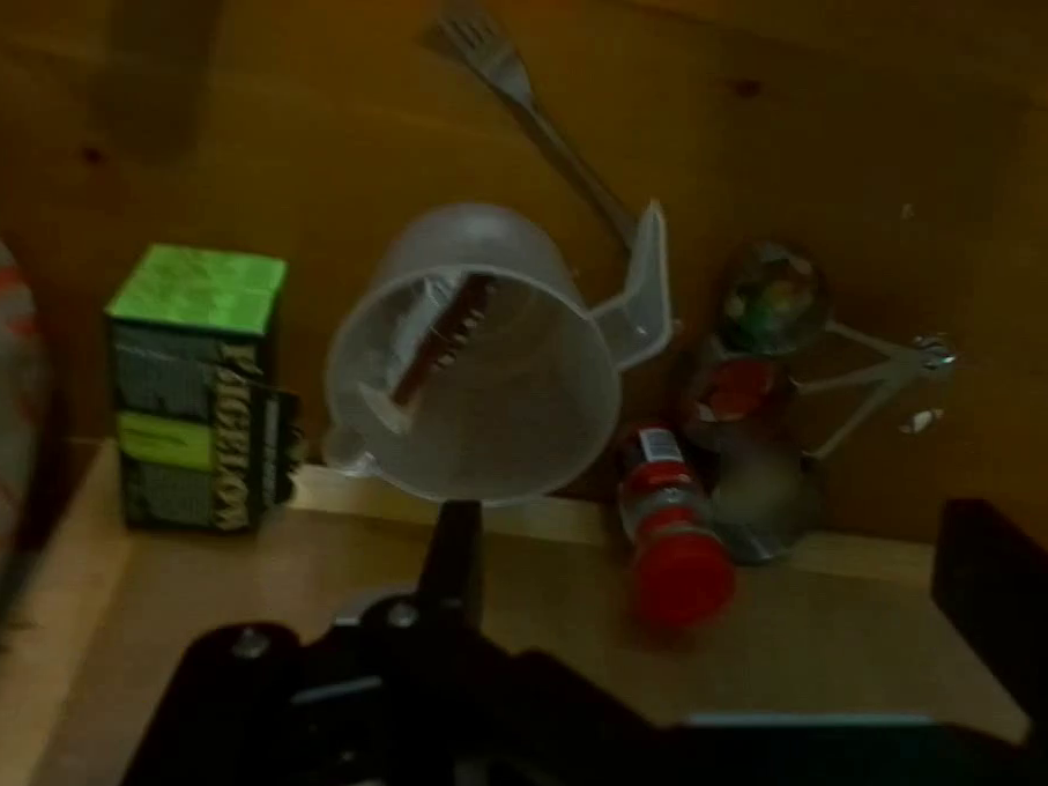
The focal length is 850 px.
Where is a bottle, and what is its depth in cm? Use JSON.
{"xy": [679, 568], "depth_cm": 44.6}
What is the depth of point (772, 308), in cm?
48.7
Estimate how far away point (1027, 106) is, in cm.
45.2
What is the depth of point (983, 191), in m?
0.476
